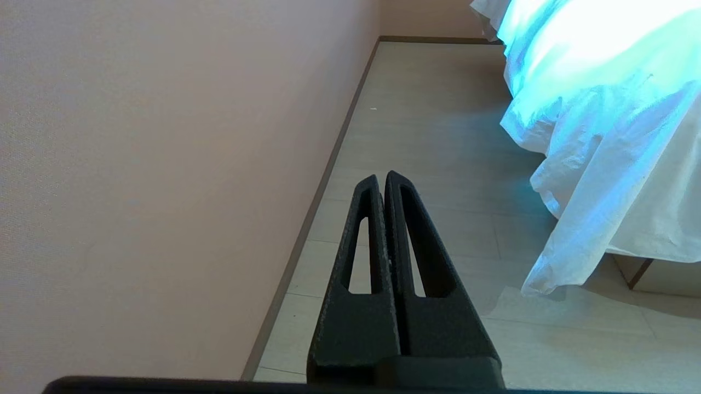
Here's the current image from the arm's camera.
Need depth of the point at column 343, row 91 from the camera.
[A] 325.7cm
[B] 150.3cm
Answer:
B
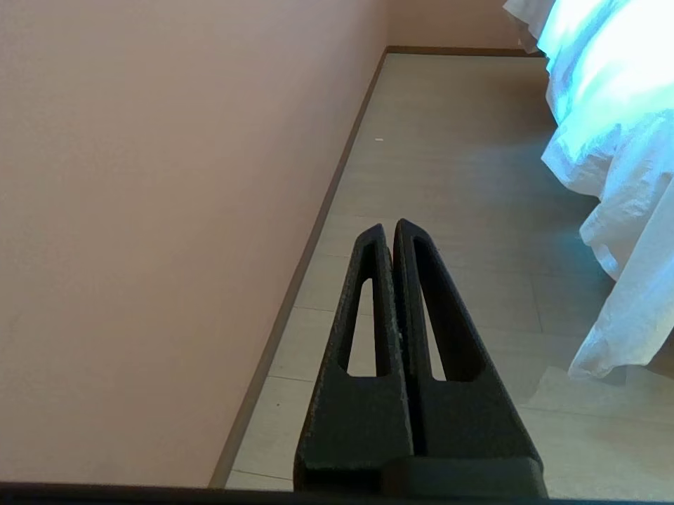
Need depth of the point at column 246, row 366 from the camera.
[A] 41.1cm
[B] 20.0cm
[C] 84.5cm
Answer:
C
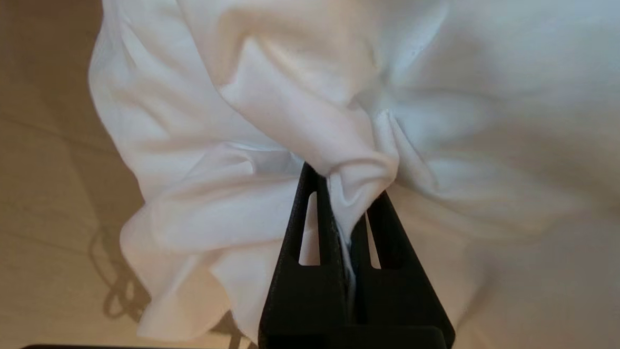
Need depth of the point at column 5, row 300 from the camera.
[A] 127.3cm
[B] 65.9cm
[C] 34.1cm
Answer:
B
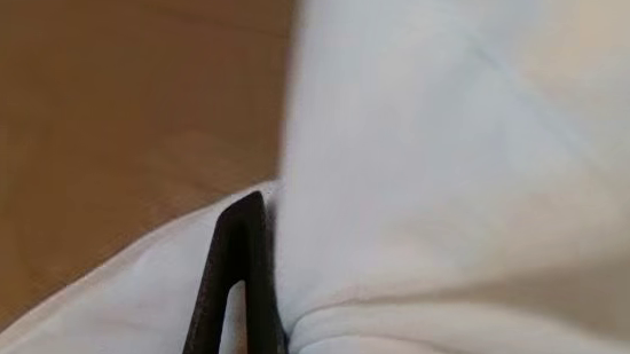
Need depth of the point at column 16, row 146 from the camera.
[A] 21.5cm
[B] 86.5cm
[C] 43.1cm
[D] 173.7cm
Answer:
B
